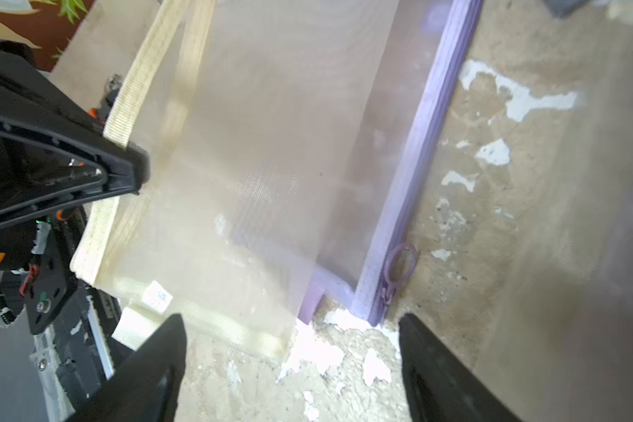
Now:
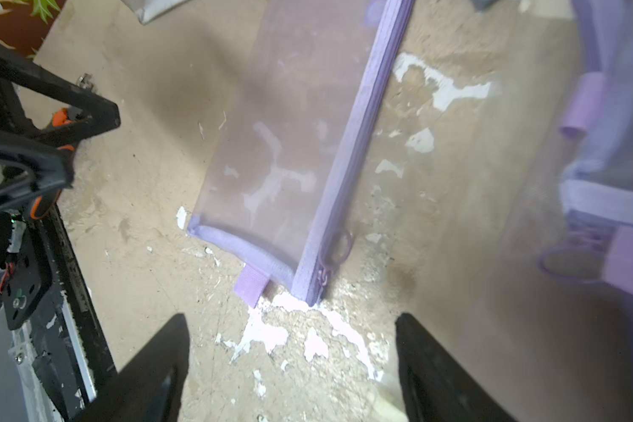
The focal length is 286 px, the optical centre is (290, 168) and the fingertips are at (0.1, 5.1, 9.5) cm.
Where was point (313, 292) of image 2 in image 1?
[377, 311]
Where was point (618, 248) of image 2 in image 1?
out of view
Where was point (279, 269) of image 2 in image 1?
[335, 284]
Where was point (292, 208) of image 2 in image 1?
[346, 221]
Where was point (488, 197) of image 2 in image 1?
[580, 215]
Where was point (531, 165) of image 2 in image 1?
[632, 180]
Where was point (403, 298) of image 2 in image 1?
[479, 322]
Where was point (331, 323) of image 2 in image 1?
[393, 345]
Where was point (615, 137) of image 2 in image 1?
out of view
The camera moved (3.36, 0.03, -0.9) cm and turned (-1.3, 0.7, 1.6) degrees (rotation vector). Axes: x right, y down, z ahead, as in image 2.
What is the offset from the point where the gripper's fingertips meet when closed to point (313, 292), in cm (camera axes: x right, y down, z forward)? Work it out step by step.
Same point in image 1: (377, 311)
Lens distortion: small
With the camera's turn undone = (377, 311) rotated by (1.3, -0.7, -1.6) degrees = (376, 300)
Shift in x = 376 − 313 = 63 px
Pixels from centre = 376 − 290 = 86 px
Depth = (focal length × move right − pixels from centre × move ahead) / shift = (286 × 3.36 − 86 × (-0.9)) / 63 = (960.96 − (-77.4)) / 63 = 1038.36 / 63 = 16.5 cm
Right of the camera ≈ 1.4 cm
Down from the camera ≈ 6.7 cm
From the fingertips = (right, down, depth) − fingertips = (1.4, 6.7, 16.5) − (0.1, 5.1, 9.5) = (1.3, 1.6, 7.0) cm
Between the fingers? no
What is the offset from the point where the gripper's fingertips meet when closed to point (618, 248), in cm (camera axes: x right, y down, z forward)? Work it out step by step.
Same point in image 1: out of view, so can't triangulate
Estimated depth ≈ 9.4 cm
Right of the camera = (x − centre x) × depth / focal length = (618 − 290) × 9.4 / 286 = 10.8 cm
Down from the camera = (y − centre y) × depth / focal length = (248 − 168) × 9.4 / 286 = 2.6 cm
From the fingertips = (right, down, depth) − fingertips = (10.8, 2.6, 9.4) − (0.1, 5.1, 9.5) = (10.7, -2.5, -0.1) cm
Between the fingers? no
